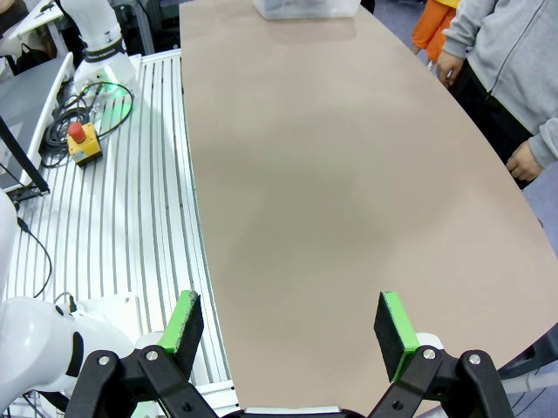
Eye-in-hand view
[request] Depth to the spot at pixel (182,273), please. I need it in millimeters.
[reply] About 551 mm from the camera.
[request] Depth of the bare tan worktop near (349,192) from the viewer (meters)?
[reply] Somewhere near 0.477 m.
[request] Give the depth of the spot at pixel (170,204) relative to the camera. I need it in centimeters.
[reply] The camera is 62.2 cm from the spot at pixel (170,204).
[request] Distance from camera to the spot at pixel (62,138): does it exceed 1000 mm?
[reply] no
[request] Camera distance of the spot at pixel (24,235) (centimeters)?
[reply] 56.5 cm.
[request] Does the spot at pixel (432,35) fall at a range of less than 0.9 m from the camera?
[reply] no
